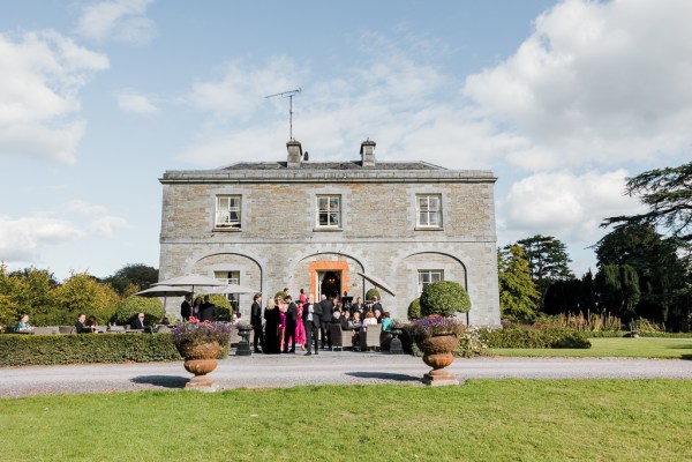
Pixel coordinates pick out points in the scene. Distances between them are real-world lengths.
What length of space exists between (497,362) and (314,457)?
25.5 ft

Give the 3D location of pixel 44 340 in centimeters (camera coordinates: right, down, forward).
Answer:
(-759, 274, 1271)

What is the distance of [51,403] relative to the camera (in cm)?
753

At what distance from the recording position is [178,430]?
19.7 feet

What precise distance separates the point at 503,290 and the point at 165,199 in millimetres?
28149

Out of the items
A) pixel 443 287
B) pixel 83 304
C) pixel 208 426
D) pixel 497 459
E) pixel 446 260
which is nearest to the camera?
pixel 497 459

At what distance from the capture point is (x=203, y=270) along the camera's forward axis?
2144cm

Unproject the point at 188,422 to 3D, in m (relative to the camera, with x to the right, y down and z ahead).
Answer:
(-1.98, 2.40, 6.35)

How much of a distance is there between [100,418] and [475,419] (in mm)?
4812

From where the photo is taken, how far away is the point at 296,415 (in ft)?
21.7

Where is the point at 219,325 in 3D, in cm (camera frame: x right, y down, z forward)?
(-220, 163, 878)

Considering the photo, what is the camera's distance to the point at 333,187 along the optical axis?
73.0 ft

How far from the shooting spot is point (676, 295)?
27.6 m

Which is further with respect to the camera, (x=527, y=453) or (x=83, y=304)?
(x=83, y=304)

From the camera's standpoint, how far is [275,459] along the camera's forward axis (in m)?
5.06

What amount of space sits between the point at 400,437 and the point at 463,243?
16.9 meters

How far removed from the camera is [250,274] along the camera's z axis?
70.3 ft

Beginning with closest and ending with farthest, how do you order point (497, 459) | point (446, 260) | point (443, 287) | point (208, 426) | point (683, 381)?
point (497, 459) < point (208, 426) < point (683, 381) < point (443, 287) < point (446, 260)

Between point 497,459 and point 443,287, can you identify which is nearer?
point 497,459

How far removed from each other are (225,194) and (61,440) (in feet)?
56.1

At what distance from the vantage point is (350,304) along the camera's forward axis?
19.8 meters

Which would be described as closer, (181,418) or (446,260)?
(181,418)

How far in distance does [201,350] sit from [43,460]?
334cm
